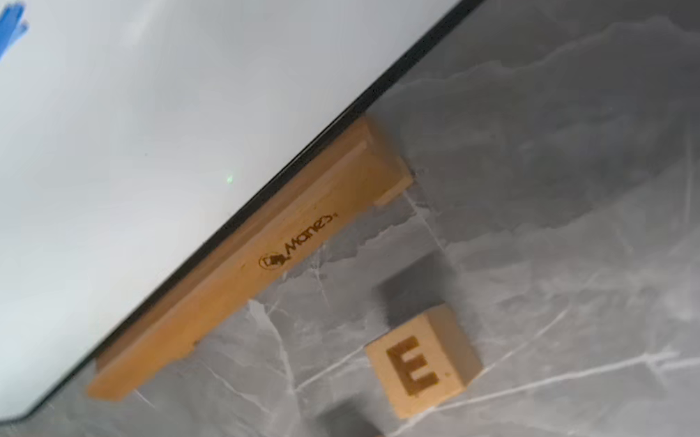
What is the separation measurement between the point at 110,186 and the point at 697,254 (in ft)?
0.635

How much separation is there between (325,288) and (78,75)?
0.139 m

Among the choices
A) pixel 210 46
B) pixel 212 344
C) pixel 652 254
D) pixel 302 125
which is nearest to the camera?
pixel 210 46

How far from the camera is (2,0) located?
105 millimetres

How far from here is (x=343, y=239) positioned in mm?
224

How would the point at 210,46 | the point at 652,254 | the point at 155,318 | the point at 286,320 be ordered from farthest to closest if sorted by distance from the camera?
the point at 286,320 → the point at 155,318 → the point at 652,254 → the point at 210,46

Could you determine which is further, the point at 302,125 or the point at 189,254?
the point at 189,254

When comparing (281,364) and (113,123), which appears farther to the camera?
(281,364)

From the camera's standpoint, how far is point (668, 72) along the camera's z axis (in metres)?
0.178

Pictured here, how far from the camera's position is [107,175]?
14.6 cm

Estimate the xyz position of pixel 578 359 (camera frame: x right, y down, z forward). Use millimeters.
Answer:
(82, 49, 181)

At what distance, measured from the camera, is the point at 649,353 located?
17.3cm

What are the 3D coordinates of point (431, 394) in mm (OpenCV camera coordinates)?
(28, 59, 168)

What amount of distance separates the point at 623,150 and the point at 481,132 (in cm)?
4.8

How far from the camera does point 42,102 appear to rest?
0.124 metres

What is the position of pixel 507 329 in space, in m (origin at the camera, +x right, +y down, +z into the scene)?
(0.060, 0.042, 0.192)

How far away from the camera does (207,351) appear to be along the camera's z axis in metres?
0.258

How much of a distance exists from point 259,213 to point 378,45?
6.9cm

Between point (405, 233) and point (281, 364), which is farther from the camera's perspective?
point (281, 364)

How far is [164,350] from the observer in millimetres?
200

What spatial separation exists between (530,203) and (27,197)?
18.1cm

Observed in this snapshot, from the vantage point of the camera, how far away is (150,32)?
11.9cm

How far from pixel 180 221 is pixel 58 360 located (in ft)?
0.402
